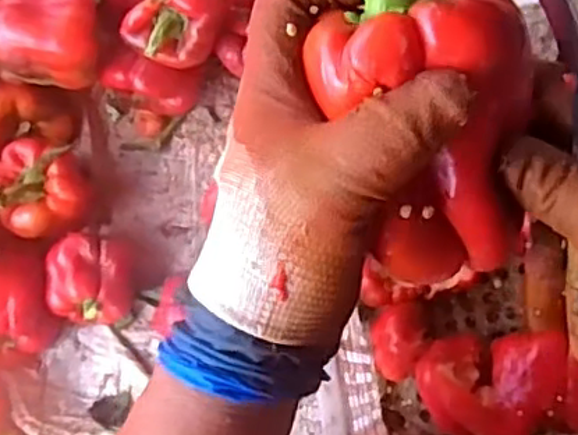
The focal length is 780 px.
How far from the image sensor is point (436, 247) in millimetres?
296

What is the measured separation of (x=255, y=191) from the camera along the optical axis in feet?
0.886

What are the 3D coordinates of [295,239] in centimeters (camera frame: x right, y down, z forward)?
(0.3, 0.7, 26.1)

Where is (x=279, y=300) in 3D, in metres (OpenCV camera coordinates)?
(-0.002, 0.027, 0.269)

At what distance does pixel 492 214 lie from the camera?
0.977 feet

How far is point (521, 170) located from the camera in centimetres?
29.3

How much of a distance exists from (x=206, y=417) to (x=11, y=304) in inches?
21.97

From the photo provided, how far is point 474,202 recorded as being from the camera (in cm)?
29.5

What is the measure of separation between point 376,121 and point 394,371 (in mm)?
535

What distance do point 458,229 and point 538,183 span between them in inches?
1.41

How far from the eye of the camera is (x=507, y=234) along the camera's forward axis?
0.306m

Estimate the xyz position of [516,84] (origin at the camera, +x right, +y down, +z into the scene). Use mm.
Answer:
(88, -51, 287)

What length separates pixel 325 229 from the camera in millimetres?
259

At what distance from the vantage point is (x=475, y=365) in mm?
725

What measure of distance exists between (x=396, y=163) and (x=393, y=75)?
30mm

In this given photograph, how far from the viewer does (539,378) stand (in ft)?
2.121
